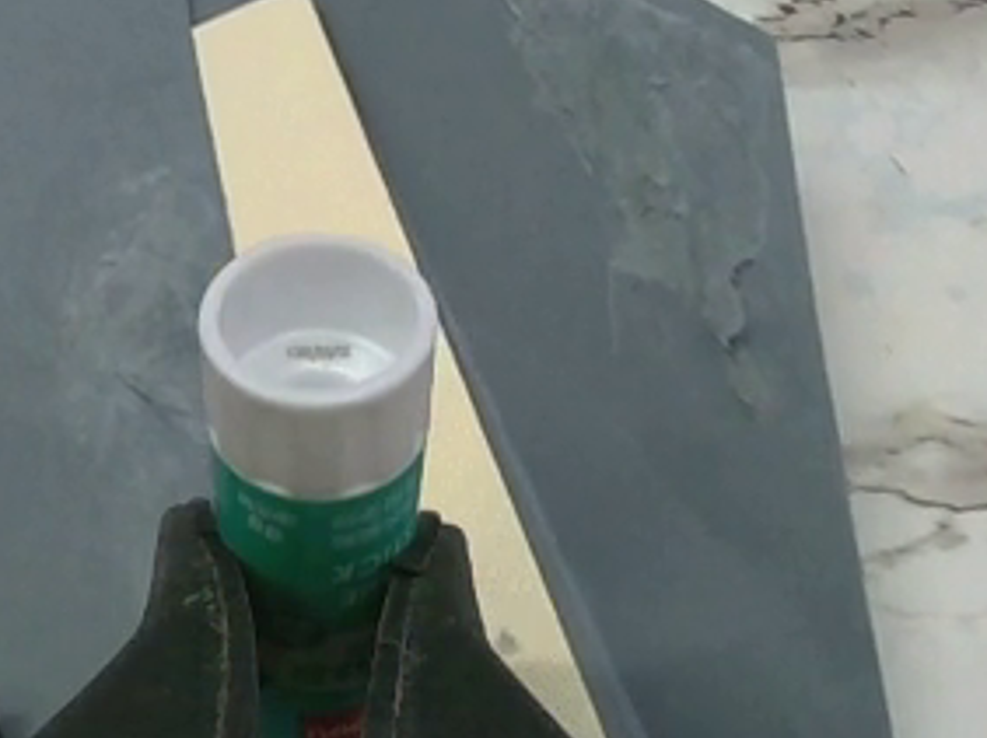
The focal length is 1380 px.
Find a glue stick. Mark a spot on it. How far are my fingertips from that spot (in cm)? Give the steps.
Where the fingertips would meet: at (341, 563), depth ≈ 14.9 cm
Glue stick: at (313, 320), depth ≈ 11.2 cm
Ahead = object depth - fingertip depth = 11.2 - 14.9 = -3.7 cm
Right of the fingertips ≈ -0.1 cm
Down from the fingertips ≈ -2.5 cm
Total distance = √(ahead² + right² + down²) = √((-3.7)² + (-0.1)² + (-2.5)²) = 4.5 cm
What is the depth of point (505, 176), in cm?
20.3
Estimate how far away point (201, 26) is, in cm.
24.2
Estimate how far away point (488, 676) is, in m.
0.102
